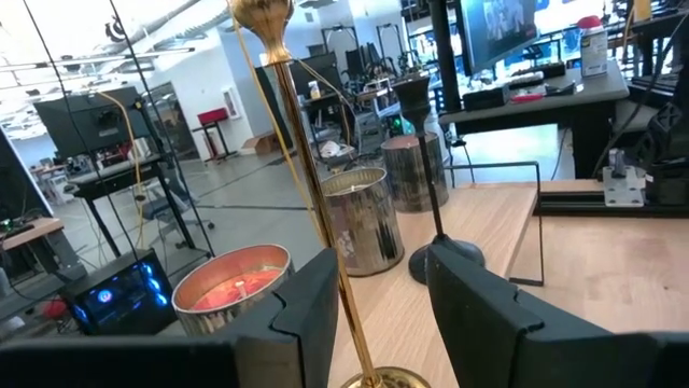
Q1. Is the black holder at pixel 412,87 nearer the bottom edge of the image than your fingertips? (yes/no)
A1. no

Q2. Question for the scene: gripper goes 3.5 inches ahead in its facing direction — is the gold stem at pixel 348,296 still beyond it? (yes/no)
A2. no

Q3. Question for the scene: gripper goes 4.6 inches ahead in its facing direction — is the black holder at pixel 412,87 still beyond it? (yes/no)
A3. yes

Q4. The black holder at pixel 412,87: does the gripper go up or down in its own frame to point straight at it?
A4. up

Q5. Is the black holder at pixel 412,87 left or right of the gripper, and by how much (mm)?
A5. 40 to the right

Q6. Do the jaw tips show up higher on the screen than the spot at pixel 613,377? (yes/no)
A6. yes

